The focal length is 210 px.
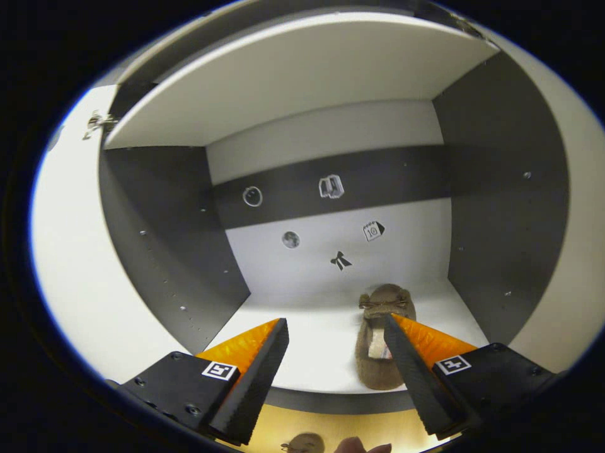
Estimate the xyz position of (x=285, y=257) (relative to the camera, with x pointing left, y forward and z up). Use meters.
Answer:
(0.040, 0.452, -0.080)

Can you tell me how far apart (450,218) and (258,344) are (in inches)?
15.86

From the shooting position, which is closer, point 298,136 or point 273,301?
point 298,136

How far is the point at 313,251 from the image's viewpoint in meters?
0.429

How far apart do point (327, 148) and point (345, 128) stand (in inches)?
2.31

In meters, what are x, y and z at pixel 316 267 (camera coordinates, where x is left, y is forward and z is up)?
(-0.030, 0.438, -0.104)

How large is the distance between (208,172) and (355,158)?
33.7cm

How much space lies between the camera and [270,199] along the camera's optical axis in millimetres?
421

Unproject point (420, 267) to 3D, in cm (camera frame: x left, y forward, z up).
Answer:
(-25.1, 37.3, -10.1)

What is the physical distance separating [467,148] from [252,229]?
45.2 centimetres

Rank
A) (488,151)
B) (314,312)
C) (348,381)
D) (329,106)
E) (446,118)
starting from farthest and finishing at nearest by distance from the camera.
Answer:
(314,312)
(329,106)
(446,118)
(348,381)
(488,151)

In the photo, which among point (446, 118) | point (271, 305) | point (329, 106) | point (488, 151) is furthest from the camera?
point (271, 305)

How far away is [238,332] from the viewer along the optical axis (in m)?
0.352

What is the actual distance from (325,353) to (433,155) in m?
0.446

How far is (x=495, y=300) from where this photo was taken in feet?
0.511

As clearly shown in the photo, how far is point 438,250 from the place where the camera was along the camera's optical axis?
0.351 metres

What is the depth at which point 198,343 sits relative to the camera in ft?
0.938

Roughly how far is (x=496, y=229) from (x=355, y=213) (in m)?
0.259

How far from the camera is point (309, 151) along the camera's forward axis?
373 mm

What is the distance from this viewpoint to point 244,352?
9.1 cm

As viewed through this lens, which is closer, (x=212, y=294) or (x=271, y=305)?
(x=212, y=294)

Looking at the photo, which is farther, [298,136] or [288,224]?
[288,224]

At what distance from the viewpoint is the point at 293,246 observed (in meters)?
0.437
